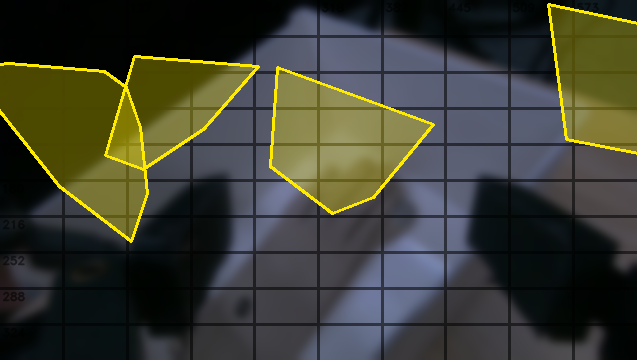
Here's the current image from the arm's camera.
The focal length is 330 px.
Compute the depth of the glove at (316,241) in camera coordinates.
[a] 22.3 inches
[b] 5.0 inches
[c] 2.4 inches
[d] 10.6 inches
[d]
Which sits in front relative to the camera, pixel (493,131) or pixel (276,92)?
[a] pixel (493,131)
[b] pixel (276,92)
[a]
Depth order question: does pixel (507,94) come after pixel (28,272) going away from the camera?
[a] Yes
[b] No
[b]
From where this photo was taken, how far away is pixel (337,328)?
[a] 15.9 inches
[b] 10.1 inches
[b]
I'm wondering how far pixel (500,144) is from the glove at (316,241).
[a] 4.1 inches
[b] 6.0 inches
[b]
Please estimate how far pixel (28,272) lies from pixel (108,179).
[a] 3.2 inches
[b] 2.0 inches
[a]
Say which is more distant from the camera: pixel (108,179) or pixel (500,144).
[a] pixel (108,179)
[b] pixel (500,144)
[a]
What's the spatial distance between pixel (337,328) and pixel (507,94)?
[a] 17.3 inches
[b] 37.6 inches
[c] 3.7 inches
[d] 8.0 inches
[d]
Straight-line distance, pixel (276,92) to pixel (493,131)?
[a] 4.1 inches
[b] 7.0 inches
[b]
